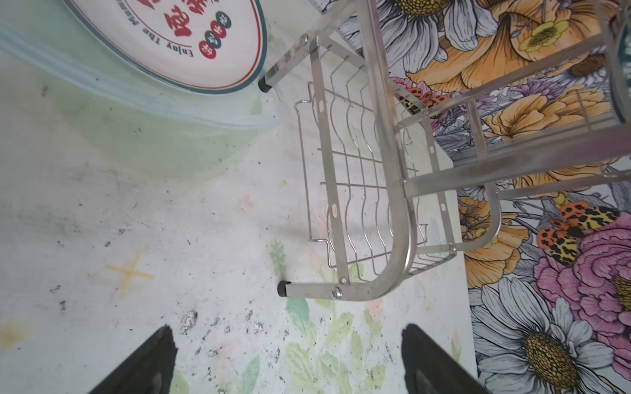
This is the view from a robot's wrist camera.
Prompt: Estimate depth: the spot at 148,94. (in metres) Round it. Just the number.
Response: 0.21

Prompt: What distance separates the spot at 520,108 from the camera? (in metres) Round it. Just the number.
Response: 0.69

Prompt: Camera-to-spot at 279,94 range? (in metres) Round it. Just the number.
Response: 0.33

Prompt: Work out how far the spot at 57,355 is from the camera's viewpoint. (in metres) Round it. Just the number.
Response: 0.14

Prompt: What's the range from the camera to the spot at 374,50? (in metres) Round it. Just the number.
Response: 0.20

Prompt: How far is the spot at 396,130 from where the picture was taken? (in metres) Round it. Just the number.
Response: 0.19

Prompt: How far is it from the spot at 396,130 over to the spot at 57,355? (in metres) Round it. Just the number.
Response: 0.26

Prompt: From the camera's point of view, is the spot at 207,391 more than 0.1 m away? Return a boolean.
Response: True

